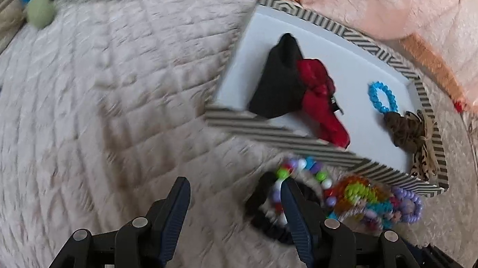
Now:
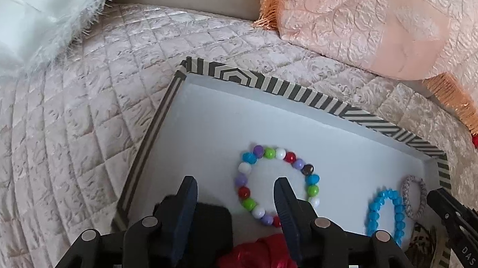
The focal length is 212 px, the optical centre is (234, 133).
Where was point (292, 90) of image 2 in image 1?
[314, 17]
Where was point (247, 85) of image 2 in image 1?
[291, 14]
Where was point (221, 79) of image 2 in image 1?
[276, 9]
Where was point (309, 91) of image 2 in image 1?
[323, 18]
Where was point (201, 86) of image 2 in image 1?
[262, 14]
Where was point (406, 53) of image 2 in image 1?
[383, 18]
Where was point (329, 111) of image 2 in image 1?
[335, 32]
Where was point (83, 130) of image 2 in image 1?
[187, 22]
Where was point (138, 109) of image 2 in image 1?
[226, 19]
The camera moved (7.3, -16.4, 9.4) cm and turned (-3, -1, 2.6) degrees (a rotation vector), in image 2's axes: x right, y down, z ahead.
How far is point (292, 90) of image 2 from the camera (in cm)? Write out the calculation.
In image 1: (314, 17)
Lens distortion: too large to triangulate
Estimated depth ≈ 17.0 cm
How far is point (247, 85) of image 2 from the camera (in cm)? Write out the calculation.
In image 1: (291, 14)
Lens distortion: too large to triangulate
Estimated depth ≈ 17.7 cm
